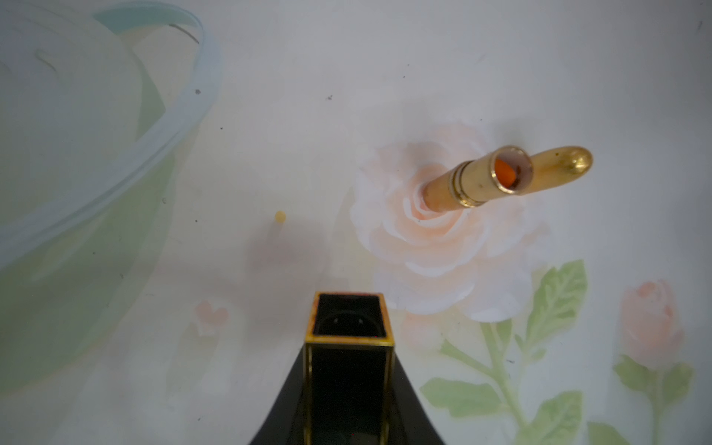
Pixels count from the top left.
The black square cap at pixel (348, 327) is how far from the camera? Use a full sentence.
The camera is separated from the black square cap at pixel (348, 327) by 70 mm.

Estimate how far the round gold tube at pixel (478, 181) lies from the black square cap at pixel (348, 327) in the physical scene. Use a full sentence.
The direct distance between the black square cap at pixel (348, 327) and the round gold tube at pixel (478, 181) works out to 69 mm.

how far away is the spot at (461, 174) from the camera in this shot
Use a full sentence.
The range from the camera to the spot at (461, 174) is 106 mm.

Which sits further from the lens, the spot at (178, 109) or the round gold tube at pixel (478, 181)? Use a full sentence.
Depth comparison of the round gold tube at pixel (478, 181) and the spot at (178, 109): the farther is the spot at (178, 109).

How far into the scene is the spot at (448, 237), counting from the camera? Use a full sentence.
Measured from the camera, the spot at (448, 237) is 145 mm away.

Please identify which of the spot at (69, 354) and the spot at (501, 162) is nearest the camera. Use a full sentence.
Between the spot at (501, 162) and the spot at (69, 354), the nearer to the camera turns out to be the spot at (501, 162).

